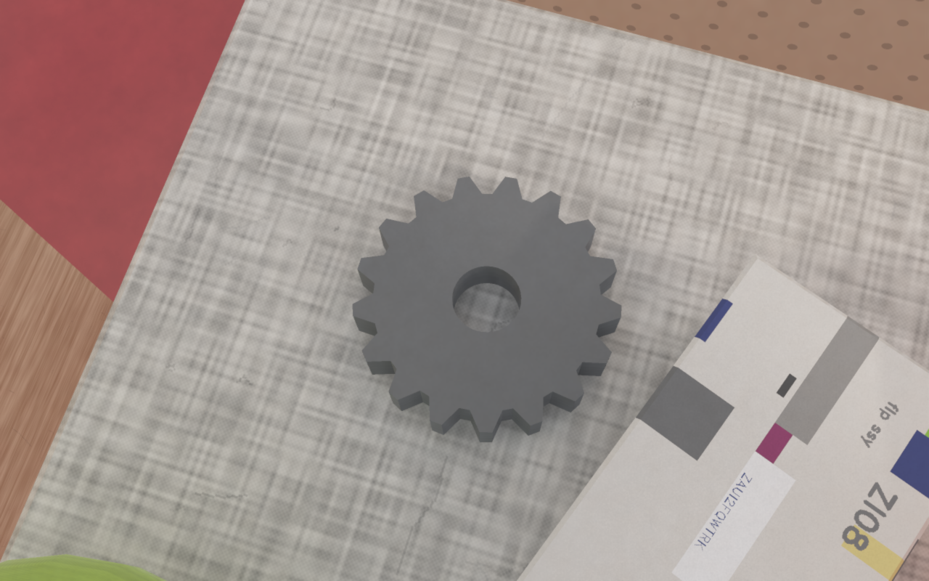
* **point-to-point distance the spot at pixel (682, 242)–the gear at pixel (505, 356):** 0.046 m
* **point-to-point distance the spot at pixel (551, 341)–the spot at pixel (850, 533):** 0.063 m
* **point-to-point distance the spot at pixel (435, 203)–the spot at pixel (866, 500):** 0.094 m
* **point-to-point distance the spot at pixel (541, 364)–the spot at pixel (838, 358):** 0.053 m
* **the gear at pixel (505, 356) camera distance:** 0.196 m
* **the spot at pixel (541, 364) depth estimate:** 0.196 m
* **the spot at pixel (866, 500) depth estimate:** 0.159 m
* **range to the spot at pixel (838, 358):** 0.166 m
